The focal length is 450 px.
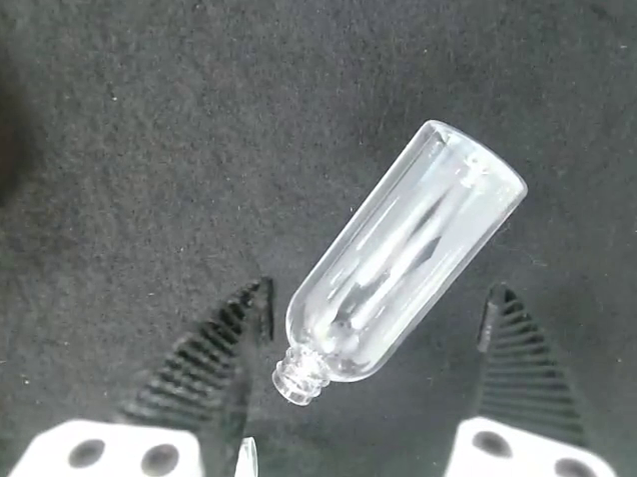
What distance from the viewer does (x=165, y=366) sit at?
94 millimetres

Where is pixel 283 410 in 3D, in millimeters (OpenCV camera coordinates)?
(-15, 75, 199)

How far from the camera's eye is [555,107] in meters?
0.169

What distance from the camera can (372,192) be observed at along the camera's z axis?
17.6 cm

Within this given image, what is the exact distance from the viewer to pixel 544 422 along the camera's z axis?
0.267 ft

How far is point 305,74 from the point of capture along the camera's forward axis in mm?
167

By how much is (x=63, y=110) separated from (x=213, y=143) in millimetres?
57

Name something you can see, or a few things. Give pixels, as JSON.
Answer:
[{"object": "topless bottle", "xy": [399, 253]}]

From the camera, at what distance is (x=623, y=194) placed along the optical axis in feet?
0.580

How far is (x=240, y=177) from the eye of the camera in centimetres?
17.5

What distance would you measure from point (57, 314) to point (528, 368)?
0.178m

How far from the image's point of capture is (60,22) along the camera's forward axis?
6.40 inches

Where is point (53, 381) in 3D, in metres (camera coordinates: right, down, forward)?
(-0.114, 0.061, 0.195)

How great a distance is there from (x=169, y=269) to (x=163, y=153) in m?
0.046

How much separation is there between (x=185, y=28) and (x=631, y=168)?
17.4cm
